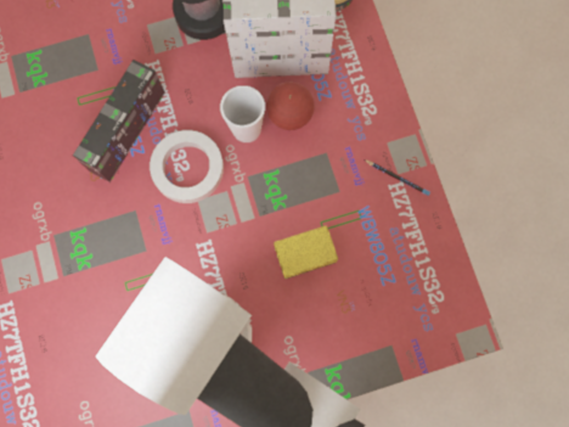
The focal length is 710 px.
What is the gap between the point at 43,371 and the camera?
1.082 metres

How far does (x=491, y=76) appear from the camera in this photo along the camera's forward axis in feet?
6.542

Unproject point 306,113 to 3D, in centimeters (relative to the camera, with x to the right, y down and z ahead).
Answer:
(3.5, -15.6, 110.3)

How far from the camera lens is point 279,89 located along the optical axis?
1103 millimetres

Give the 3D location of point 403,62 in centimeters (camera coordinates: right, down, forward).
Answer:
(33.8, -43.0, 200.5)

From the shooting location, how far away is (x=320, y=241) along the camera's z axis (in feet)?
3.566

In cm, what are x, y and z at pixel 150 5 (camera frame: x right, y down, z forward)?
(-22.9, -35.6, 120.5)

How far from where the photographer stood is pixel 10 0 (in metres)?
1.209

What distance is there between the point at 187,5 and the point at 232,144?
23.1cm

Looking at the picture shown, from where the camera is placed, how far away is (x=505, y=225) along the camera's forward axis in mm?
1906

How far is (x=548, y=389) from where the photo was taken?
1818mm

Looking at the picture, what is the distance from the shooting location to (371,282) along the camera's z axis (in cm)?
110.4

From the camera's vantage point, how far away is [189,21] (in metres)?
1.160
